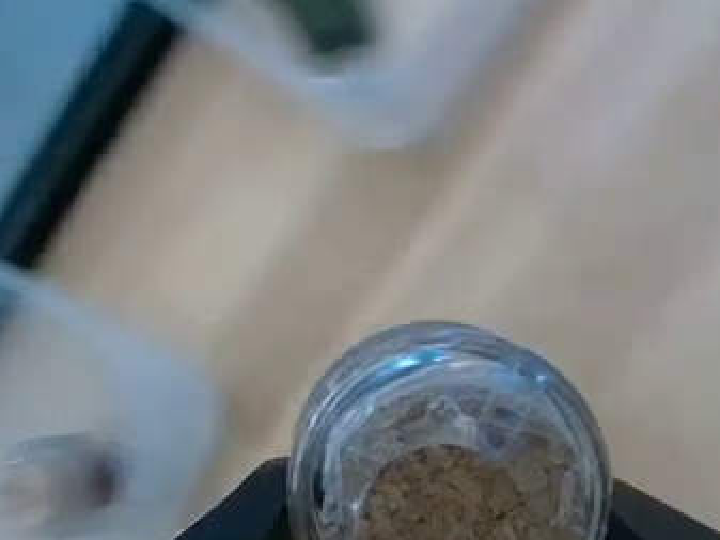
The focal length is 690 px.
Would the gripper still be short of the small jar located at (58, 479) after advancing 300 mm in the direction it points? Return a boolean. False
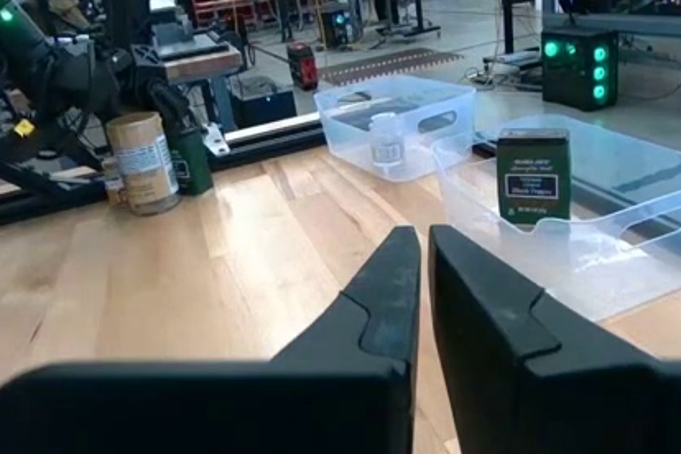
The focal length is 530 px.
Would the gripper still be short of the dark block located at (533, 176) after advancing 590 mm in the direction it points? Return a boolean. False
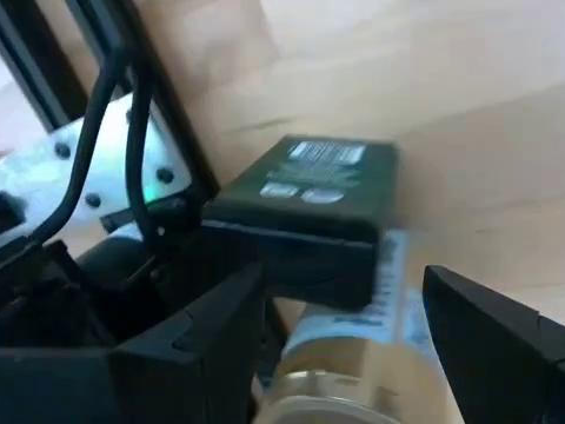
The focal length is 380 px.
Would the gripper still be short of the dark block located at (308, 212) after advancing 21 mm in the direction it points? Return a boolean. False
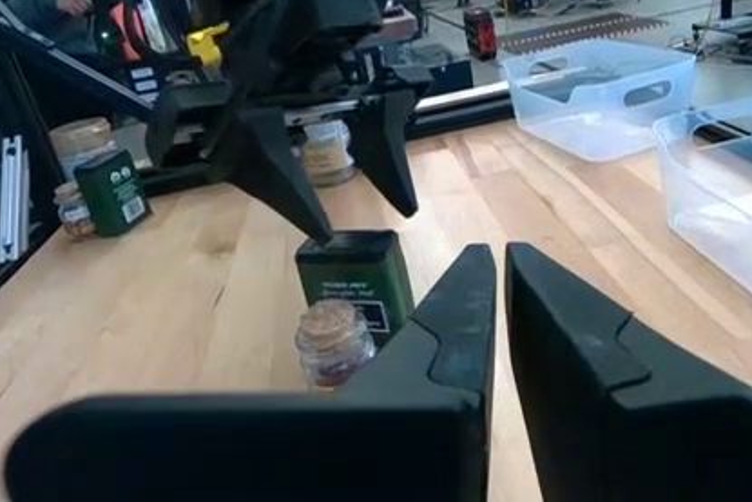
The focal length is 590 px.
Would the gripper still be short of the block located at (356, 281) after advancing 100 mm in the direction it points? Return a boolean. True
